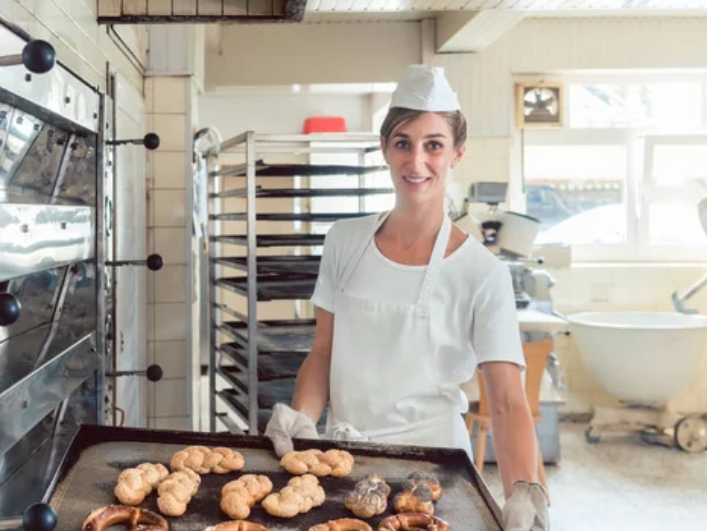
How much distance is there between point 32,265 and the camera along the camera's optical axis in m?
1.76

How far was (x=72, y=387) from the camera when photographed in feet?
6.90

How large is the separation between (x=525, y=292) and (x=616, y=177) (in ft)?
5.49

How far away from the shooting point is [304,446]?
5.52 feet

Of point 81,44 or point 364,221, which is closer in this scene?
point 364,221

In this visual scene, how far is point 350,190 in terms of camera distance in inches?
147

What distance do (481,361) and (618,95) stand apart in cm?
480

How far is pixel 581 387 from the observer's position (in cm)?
582

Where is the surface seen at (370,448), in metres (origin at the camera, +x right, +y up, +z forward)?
(0.03, -0.38, 1.67)

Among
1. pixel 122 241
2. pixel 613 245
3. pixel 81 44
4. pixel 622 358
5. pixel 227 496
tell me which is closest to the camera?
pixel 227 496

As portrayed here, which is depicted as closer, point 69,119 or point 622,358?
point 69,119

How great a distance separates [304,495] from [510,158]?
468cm

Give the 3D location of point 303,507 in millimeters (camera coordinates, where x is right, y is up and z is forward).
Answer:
(-87, -420, 1405)

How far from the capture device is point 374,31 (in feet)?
18.8

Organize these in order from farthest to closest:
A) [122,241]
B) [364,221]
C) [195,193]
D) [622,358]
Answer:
1. [622,358]
2. [195,193]
3. [122,241]
4. [364,221]

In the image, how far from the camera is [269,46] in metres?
5.76

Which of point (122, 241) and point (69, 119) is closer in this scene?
point (69, 119)

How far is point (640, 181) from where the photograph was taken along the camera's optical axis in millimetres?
5969

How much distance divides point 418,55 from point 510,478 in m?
4.57

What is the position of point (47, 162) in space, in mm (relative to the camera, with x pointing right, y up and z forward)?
(-775, 262, 2101)

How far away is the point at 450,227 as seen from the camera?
6.33 feet

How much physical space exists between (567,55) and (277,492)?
495 cm

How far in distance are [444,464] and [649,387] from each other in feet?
12.4
